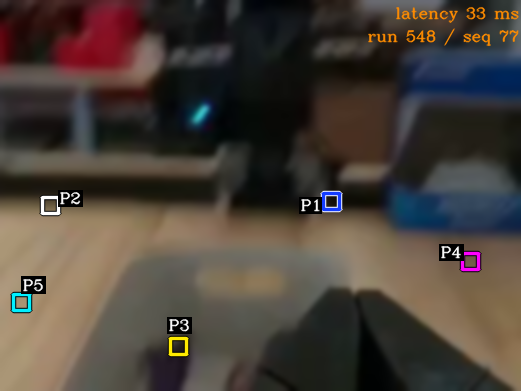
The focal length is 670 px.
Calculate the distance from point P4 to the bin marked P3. 332 mm.
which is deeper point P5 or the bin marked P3 Point P5.
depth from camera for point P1 788 mm.
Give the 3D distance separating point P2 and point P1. 321 mm.
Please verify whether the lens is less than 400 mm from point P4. No.
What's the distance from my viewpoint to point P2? 770 mm.
